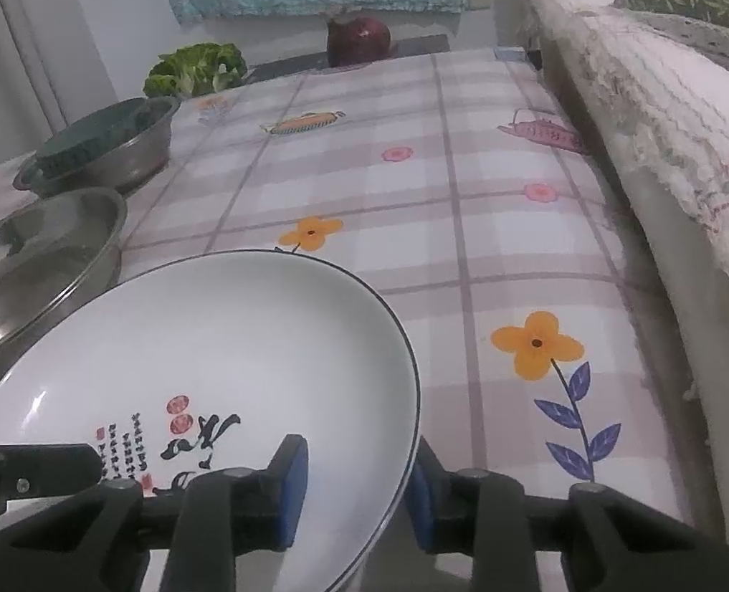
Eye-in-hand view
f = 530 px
The surface at (x=418, y=53) is how far from the surface at (x=406, y=537)?
0.768 meters
need distance the surface at (x=591, y=420) to the surface at (x=271, y=330)
0.121 meters
At what distance from the camera does the surface at (x=291, y=65) appear?
0.890 meters
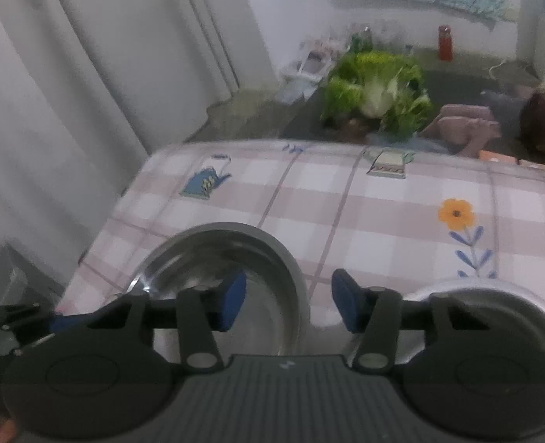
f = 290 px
The surface at (x=347, y=2) is how far from the surface at (x=236, y=96)?
0.931 meters
need distance the surface at (x=412, y=184) to the surface at (x=159, y=288)
0.246 meters
At what distance from the camera does the surface at (x=128, y=60) appear?
1.038 meters
